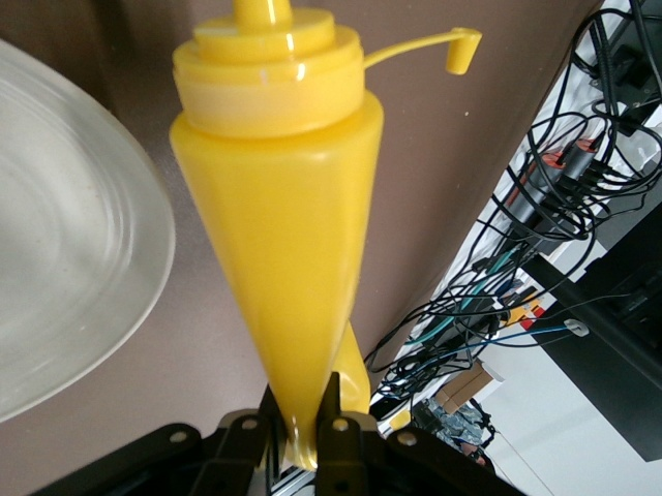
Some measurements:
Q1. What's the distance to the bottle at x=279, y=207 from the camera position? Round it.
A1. 3 inches or so.

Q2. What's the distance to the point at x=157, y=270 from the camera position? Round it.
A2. 8 inches or so.

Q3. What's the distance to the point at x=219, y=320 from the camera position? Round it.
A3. 12 inches or so.

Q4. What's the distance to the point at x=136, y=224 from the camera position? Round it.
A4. 7 inches or so.

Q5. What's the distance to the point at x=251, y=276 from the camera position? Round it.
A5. 3 inches or so.

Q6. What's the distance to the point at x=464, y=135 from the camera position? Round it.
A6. 13 inches or so.

